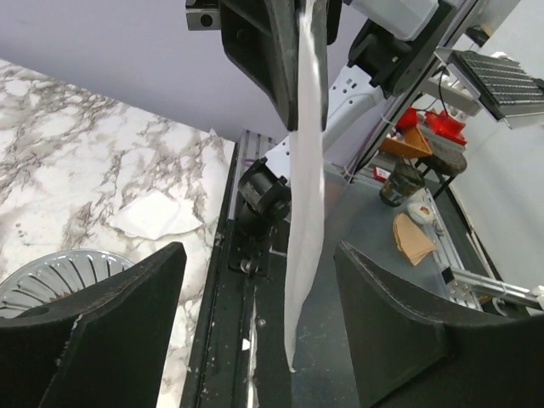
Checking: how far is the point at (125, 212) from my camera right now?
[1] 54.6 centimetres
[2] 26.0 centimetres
1
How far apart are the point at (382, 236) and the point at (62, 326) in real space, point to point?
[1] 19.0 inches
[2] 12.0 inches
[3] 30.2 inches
3
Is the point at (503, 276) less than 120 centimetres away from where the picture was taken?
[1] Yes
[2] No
2
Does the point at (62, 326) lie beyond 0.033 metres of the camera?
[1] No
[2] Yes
2
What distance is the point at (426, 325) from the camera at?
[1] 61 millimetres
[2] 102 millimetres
1
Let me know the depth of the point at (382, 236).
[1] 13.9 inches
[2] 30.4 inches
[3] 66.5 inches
2
